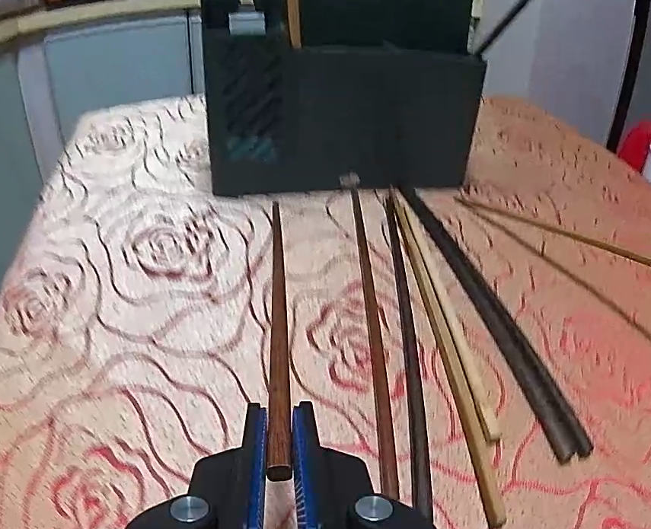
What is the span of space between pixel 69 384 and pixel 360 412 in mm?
140

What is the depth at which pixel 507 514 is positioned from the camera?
16.4 centimetres

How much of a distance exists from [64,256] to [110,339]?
0.311 feet

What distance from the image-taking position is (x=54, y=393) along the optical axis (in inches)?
7.60

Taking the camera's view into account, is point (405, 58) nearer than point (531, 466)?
No

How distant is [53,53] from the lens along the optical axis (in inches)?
36.96

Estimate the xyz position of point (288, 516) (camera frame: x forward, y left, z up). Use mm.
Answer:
(160, 12, -96)

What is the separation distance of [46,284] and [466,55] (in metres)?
0.363

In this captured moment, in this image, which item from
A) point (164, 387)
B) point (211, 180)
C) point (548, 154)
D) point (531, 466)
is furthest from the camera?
point (548, 154)

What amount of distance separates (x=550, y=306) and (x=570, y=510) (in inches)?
5.51

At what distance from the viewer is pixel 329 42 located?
33.0 cm

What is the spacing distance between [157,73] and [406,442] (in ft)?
3.656

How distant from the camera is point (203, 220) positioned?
322 millimetres

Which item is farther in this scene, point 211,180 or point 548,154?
point 548,154

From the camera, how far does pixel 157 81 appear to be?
1.063 metres

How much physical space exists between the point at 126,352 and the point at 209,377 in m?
0.048

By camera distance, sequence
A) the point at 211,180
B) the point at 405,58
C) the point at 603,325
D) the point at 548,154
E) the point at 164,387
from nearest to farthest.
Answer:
the point at 164,387
the point at 603,325
the point at 405,58
the point at 211,180
the point at 548,154

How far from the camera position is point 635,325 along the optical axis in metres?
0.266

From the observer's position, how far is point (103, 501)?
0.505 ft

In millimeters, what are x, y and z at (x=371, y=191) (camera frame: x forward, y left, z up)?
(372, -37, 58)

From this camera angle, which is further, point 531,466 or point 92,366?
point 92,366

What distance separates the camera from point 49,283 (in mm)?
258

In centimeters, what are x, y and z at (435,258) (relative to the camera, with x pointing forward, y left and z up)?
(30.5, -7.3, 0.5)
